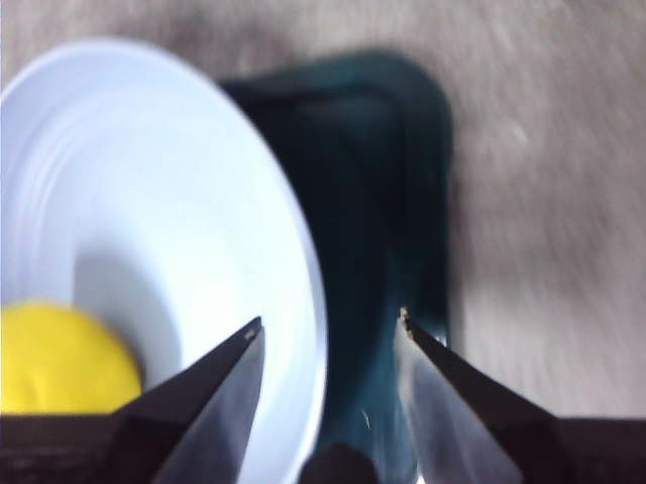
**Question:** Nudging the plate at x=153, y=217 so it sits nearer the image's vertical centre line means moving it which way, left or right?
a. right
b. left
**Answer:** a

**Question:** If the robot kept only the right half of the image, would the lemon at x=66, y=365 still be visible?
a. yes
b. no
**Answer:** b

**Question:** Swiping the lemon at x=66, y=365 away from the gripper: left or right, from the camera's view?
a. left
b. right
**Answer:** a

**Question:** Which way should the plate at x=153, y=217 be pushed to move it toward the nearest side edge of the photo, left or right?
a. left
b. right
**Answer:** a

